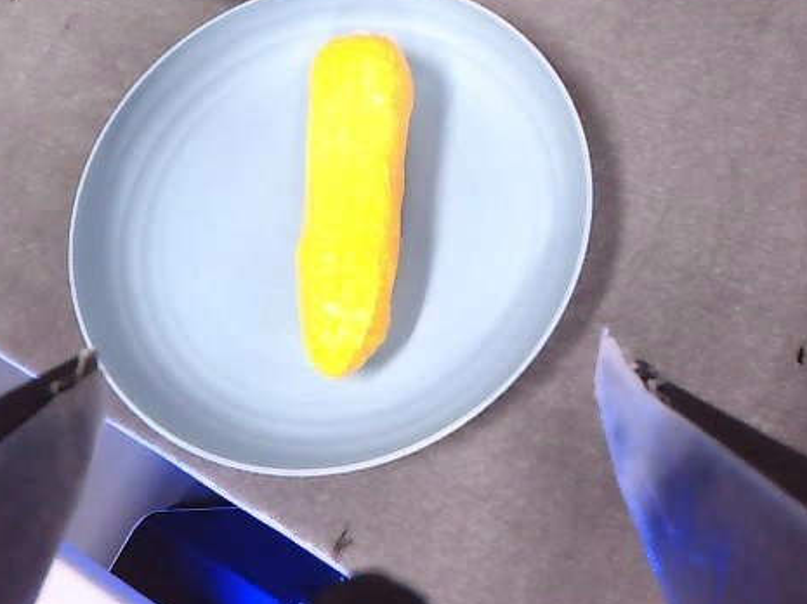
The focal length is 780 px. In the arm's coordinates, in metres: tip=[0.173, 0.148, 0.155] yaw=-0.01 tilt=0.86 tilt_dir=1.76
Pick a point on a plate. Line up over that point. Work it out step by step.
Plate: pixel (190, 198)
Spot straight below the gripper: (445, 494)
Gap right in the picture ≈ -0.101 m
Gap up in the picture ≈ 0.118 m
Picture right, in the arm's axes = (cos(yaw), sin(yaw)) = (cos(-0.01), sin(-0.01)) = (1.000, -0.010)
Picture up, in the arm's axes = (-sin(yaw), cos(yaw)) = (0.010, 1.000)
Move = gap right * picture right + gap up * picture up = -0.101 * (1.000, -0.010) + 0.118 * (0.010, 1.000) = (-0.100, 0.119) m
Target = tip + move = (0.173, 0.148) + (-0.100, 0.119) = (0.073, 0.267) m
Length of the move = sqrt((-0.100)^2 + 0.119^2) = 0.155 m
Lined up before moving (within 0.02 m)? 0.155 >= 0.02, so no
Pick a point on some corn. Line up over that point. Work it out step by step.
Corn: pixel (363, 92)
Spot straight below the gripper: (445, 494)
Gap right in the picture ≈ -0.019 m
Gap up in the picture ≈ 0.134 m
Picture right, in the arm's axes = (cos(yaw), sin(yaw)) = (cos(-0.01), sin(-0.01)) = (1.000, -0.010)
Picture up, in the arm's axes = (-sin(yaw), cos(yaw)) = (0.010, 1.000)
Move = gap right * picture right + gap up * picture up = -0.019 * (1.000, -0.010) + 0.134 * (0.010, 1.000) = (-0.018, 0.134) m
Target = tip + move = (0.173, 0.148) + (-0.018, 0.134) = (0.155, 0.282) m
Length of the move = sqrt((-0.018)^2 + 0.134^2) = 0.135 m
Lined up before moving (within 0.02 m)? 0.135 >= 0.02, so no
